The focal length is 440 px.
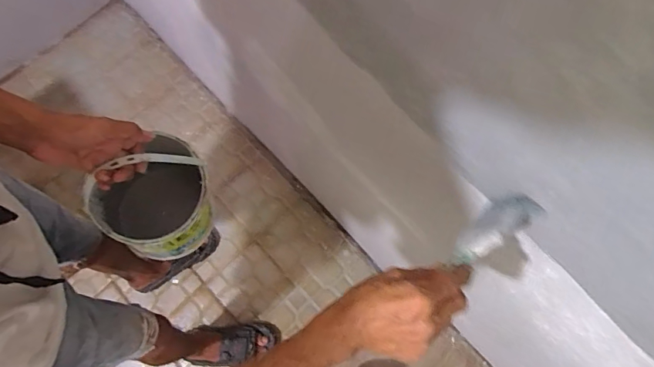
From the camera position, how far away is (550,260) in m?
0.530

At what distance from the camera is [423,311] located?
398mm

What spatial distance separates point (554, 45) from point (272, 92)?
704 millimetres

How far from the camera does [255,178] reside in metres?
1.487

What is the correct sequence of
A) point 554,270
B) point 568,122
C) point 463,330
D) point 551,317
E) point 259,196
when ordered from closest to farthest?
point 568,122 → point 554,270 → point 551,317 → point 463,330 → point 259,196

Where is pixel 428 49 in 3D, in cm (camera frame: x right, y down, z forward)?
(9.6, -12.7, 42.0)

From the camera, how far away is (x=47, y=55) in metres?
1.646

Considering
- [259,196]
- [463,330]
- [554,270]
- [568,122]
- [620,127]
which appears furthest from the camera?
[259,196]

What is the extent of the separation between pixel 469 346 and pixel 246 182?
839mm

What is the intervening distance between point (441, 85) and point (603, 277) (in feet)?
0.865

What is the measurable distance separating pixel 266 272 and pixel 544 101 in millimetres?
1156

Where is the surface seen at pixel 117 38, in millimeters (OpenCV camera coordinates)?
(-784, -541, 1656)

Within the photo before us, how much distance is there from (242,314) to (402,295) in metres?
1.041

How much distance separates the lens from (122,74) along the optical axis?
1.616 meters

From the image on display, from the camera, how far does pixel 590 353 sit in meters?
0.619

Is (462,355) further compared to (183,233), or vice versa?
(462,355)

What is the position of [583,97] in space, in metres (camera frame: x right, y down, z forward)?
(0.184, -0.062, 0.317)

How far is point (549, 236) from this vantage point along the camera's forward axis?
19.29 inches

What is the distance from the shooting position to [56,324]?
0.581 metres

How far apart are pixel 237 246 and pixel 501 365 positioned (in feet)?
2.702

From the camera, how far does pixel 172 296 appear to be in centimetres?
136.2

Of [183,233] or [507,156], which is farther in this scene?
[183,233]
